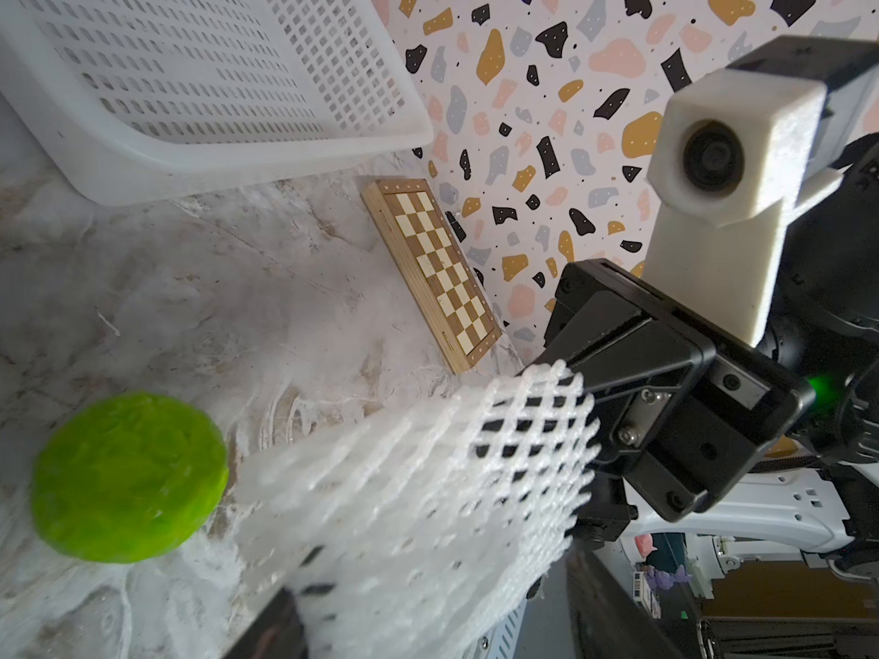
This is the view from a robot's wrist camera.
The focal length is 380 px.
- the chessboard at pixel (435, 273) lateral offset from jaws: Left by 2.3cm.
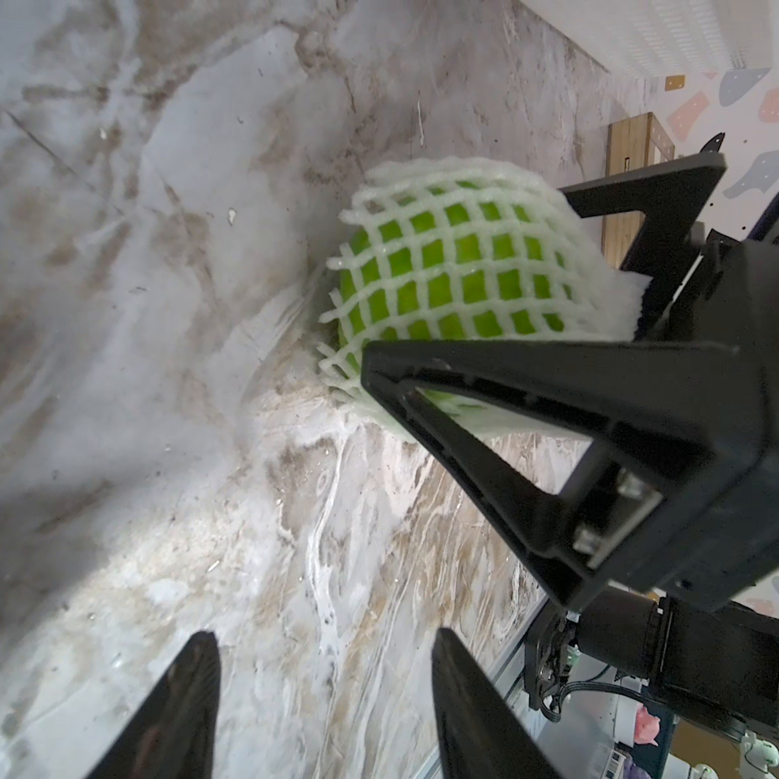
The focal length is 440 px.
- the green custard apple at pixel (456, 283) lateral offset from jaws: Right by 3.6cm.
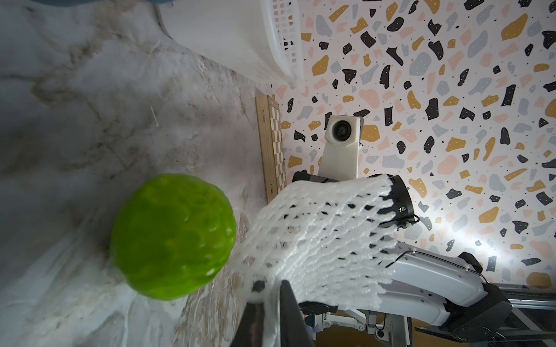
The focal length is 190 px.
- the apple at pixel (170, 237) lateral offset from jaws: Left by 5.5cm.
